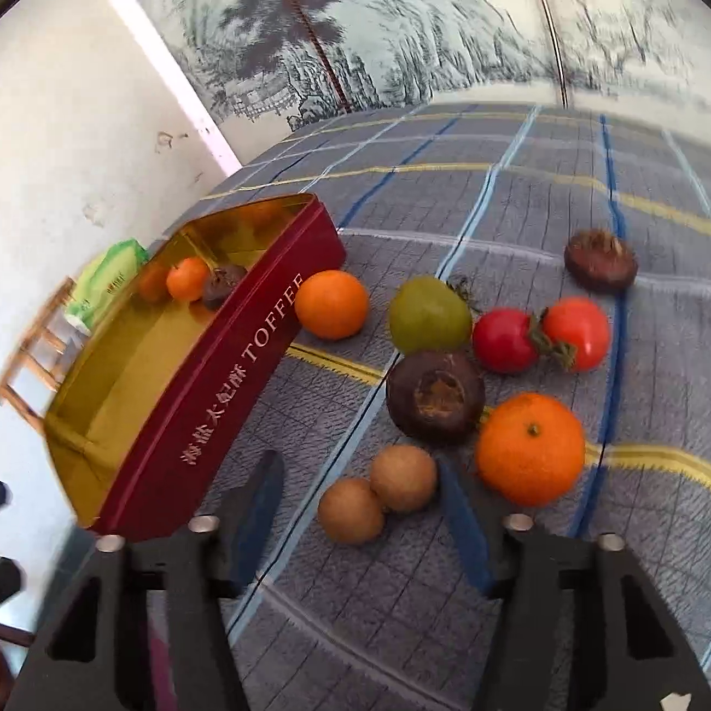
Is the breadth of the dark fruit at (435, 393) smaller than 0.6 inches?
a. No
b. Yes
a. No

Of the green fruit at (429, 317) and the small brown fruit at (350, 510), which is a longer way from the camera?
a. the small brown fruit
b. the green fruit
b. the green fruit

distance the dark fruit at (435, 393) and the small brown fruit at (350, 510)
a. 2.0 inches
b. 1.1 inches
a. 2.0 inches

